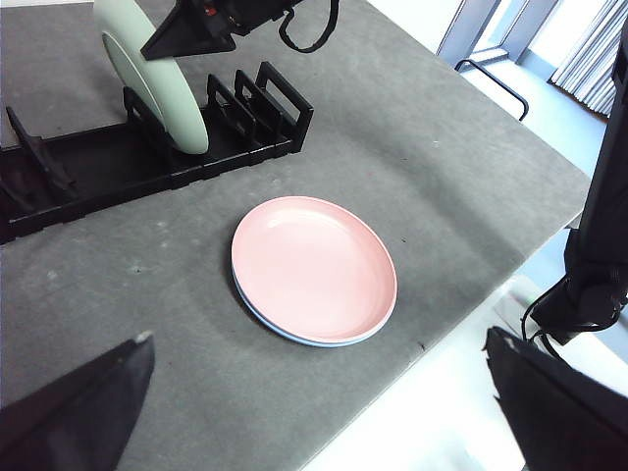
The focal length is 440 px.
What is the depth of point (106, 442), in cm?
10.1
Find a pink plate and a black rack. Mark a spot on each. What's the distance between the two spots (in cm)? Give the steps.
Pink plate: at (312, 267), depth ≈ 54.3 cm
Black rack: at (62, 179), depth ≈ 50.0 cm
Gap in the image plane ≈ 29.6 cm
Depth gap = 54.3 - 50.0 = 4.3 cm
Total distance = √(gap in the image plane² + depth gap²) = √(29.6² + 4.3²) = 29.9 cm
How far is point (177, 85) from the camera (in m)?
0.44
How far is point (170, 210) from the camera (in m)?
0.54
